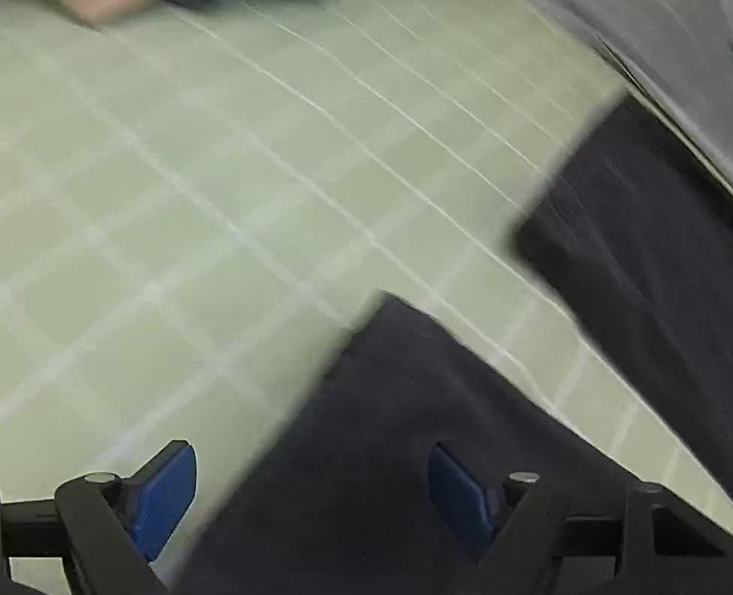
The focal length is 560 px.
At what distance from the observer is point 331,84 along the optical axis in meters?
0.30

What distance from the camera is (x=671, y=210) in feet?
1.19

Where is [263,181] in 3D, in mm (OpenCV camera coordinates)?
(-46, -52, 247)

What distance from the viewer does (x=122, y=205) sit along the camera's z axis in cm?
21.5

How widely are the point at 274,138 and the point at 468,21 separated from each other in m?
0.25

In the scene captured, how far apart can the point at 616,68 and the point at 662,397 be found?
1.208 ft

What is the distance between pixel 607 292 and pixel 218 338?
0.637ft

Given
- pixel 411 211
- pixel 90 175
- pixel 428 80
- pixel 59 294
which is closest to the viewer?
pixel 59 294

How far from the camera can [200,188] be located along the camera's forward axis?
0.765ft

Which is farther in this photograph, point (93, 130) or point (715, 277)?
point (715, 277)

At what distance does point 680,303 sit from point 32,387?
34.3 centimetres

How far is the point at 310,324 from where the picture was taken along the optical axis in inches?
8.59

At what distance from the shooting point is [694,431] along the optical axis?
0.875ft

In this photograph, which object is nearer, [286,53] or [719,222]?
[286,53]

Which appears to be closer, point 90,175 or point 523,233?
point 90,175

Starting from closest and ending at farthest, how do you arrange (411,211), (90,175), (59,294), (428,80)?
(59,294)
(90,175)
(411,211)
(428,80)

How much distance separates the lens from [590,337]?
27.3 centimetres

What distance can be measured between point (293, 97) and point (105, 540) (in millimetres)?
257

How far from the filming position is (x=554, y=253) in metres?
0.27

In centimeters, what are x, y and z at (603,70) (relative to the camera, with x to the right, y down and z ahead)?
(22.9, -21.4, 47.3)

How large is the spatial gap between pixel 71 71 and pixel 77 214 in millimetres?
97

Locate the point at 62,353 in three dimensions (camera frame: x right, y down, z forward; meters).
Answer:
(-0.105, 0.019, 0.176)

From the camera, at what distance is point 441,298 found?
24.9 centimetres
